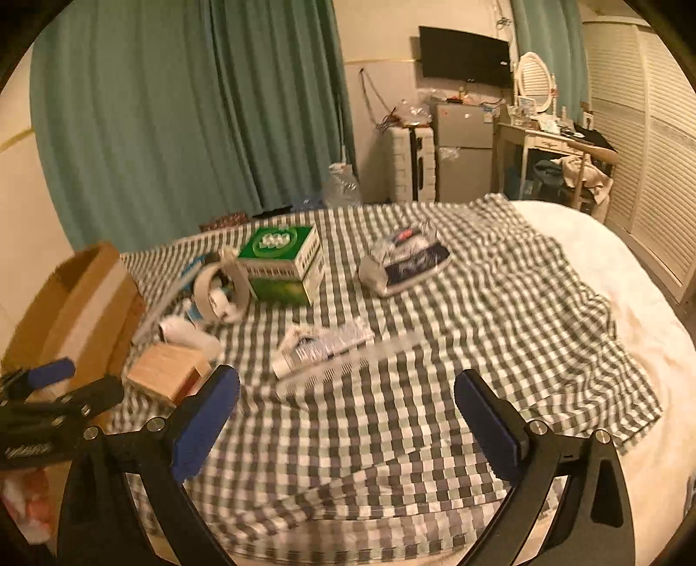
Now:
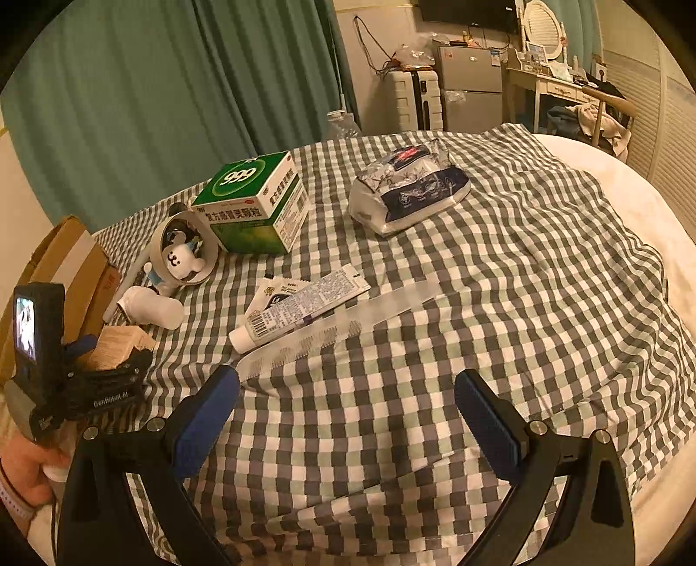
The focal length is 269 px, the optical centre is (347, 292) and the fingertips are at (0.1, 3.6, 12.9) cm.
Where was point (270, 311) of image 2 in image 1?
[303, 349]
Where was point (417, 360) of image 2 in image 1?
[407, 384]
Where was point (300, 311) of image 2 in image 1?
[325, 350]
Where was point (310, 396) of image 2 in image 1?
[332, 408]
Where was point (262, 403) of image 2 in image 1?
[295, 414]
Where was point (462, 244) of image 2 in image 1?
[441, 304]
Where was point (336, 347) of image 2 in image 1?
[352, 374]
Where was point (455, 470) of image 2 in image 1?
[435, 453]
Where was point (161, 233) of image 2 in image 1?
[207, 280]
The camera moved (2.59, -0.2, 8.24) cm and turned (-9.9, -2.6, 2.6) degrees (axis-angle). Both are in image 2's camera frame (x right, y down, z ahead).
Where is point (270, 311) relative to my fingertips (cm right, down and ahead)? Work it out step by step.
Match in image 1: (303, 349)
Lens distortion: small
With the camera's turn undone = (303, 349) rotated by (9.9, 2.6, -2.6) degrees = (318, 303)
Disparity in x = 318 - 270 = 48 px
Pixels from centre = 318 - 347 = -29 px
Depth = (focal length · move right - pixels from centre · move ahead) / disparity = (269 · 2.59 - (-29) · 8.24) / 48 = (696.71 - (-238.96)) / 48 = 935.67 / 48 = 19.5 cm
Right of the camera ≈ -5.8 cm
Down from the camera ≈ 1.5 cm
Offset = (right, down, depth) - fingertips = (-5.8, 1.5, 19.5) - (0.1, 3.6, 12.9) = (-5.9, -2.1, 6.6) cm
If I closed now, would that point be between the fingertips? no
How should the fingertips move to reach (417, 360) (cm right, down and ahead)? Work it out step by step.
Match in image 1: (407, 384)
Lens distortion: too large to triangulate
Estimated depth ≈ 16.4 cm
Right of the camera ≈ 4.4 cm
Down from the camera ≈ 4.4 cm
Offset = (right, down, depth) - fingertips = (4.4, 4.4, 16.4) - (0.1, 3.6, 12.9) = (4.3, 0.8, 3.5) cm
If I closed now, would that point be between the fingertips? no
